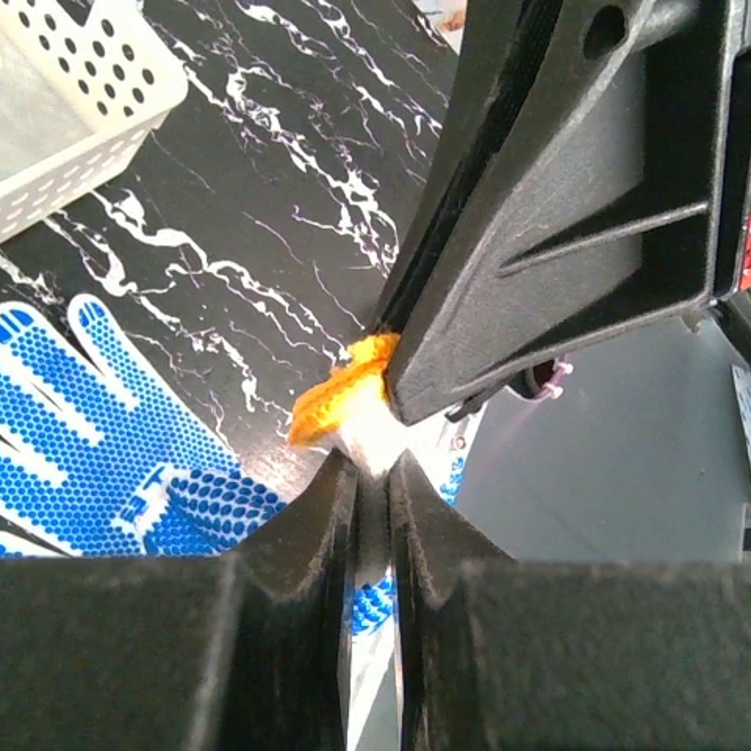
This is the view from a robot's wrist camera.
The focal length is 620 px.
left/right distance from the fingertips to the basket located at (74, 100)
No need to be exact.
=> left 179mm
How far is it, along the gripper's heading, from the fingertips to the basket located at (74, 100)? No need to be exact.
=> 270mm
